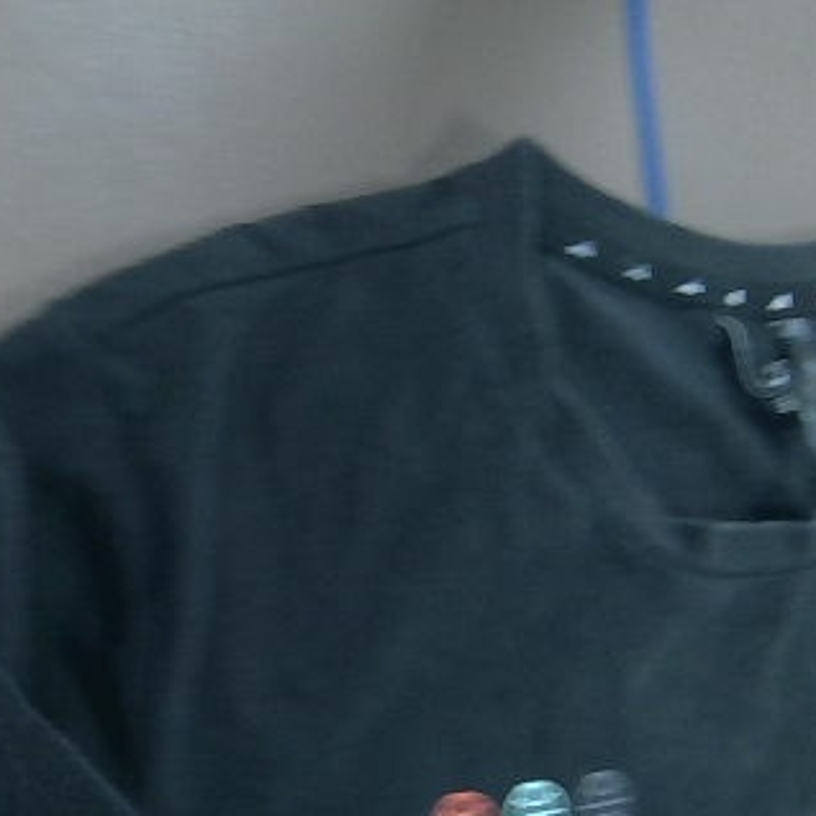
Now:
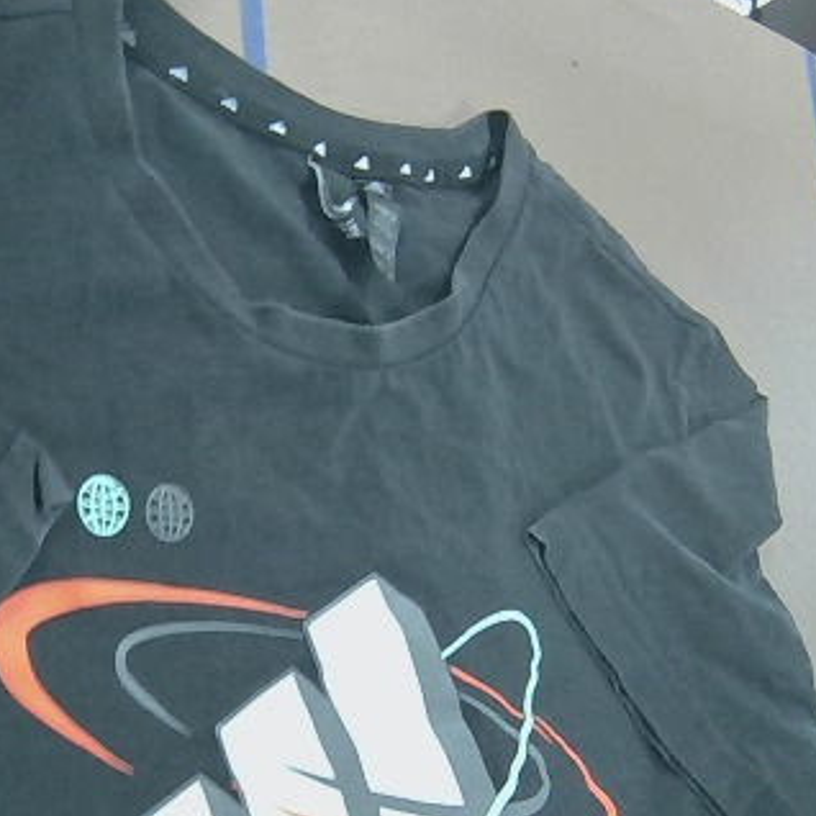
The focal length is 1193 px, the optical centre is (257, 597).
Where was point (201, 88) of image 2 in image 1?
[605, 261]
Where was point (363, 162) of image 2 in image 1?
[780, 302]
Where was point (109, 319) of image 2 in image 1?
[528, 588]
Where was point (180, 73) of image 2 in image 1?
[584, 249]
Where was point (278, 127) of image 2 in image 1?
[691, 287]
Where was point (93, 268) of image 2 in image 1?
[508, 529]
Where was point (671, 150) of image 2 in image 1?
out of view
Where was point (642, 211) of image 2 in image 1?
out of view
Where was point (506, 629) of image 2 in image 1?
out of view
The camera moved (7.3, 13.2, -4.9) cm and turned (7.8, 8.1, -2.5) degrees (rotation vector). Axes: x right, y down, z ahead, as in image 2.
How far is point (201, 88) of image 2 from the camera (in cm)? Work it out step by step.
Match in image 1: (605, 261)
Lens distortion: small
With the camera's turn undone = (605, 261) rotated by (-7.8, -8.1, 2.5) degrees = (431, 449)
Disparity in y = 449 - 88 = 361 px
Pixels from centre = 449 - 597 = -148 px
Depth = (focal length * move down - pixels from centre * move ahead) / disparity = (1193 * 13.2 - (-148) * (-4.9)) / 361 = (15747.6 - 725.2) / 361 = 15022.4 / 361 = 41.6 cm
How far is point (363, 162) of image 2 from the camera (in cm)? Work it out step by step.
Match in image 1: (780, 302)
Lens distortion: small
With the camera's turn undone = (780, 302) rotated by (-7.8, -8.1, 2.5) degrees = (588, 498)
Disparity in y = 498 - 162 = 336 px
Pixels from centre = 498 - 597 = -99 px
Depth = (focal length * move down - pixels from centre * move ahead) / disparity = (1193 * 13.2 - (-99) * (-4.9)) / 336 = (15747.6 - 485.1) / 336 = 15262.5 / 336 = 45.4 cm
